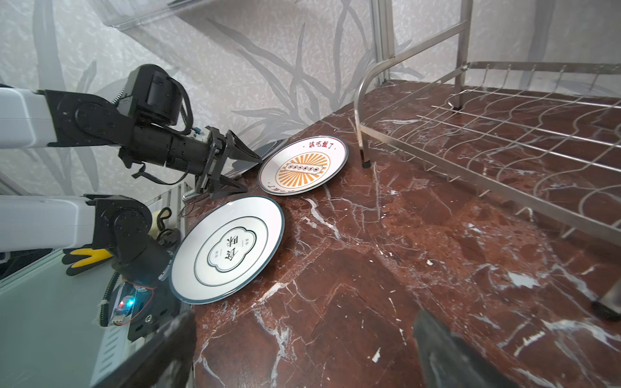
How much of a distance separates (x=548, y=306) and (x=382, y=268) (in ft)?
0.47

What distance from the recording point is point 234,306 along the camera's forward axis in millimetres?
295

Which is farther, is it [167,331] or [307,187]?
[307,187]

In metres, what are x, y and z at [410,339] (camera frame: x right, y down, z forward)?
(0.104, 0.129, 0.209)

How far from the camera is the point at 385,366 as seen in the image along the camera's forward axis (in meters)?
0.20

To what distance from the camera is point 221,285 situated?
12.50 inches

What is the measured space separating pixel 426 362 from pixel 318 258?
0.744ft

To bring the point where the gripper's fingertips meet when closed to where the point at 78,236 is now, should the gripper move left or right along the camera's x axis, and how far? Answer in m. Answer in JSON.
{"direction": "left", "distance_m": 0.274}

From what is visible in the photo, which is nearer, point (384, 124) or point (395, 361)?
point (395, 361)

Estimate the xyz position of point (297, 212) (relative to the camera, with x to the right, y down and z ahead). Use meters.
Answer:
(-0.009, 0.028, 0.392)

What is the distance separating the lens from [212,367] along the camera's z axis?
24.7 cm

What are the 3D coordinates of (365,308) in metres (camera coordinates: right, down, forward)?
(0.069, 0.117, 0.241)

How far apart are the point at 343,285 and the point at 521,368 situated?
15.9 cm

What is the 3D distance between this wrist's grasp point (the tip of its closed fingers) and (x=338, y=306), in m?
0.18

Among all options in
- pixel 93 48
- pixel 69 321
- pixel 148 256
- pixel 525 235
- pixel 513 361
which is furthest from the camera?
pixel 93 48

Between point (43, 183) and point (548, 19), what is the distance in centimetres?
110.0

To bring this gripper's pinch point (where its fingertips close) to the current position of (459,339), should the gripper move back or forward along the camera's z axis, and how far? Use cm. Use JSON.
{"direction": "back", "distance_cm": 2.0}

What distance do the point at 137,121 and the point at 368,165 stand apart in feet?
1.26

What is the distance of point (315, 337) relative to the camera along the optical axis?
23.7 cm

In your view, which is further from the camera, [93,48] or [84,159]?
[84,159]

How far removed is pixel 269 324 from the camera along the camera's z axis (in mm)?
263

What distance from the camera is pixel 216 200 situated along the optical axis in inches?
20.06

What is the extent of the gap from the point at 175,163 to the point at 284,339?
0.29 metres

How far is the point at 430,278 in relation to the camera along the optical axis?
0.24 metres

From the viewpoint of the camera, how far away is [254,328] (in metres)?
0.27

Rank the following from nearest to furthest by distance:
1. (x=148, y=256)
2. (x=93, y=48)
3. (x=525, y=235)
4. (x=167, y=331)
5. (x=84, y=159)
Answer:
(x=167, y=331) → (x=525, y=235) → (x=148, y=256) → (x=93, y=48) → (x=84, y=159)

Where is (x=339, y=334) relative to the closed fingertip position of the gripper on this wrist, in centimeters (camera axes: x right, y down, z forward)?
(4.0, 8.7, 13.6)
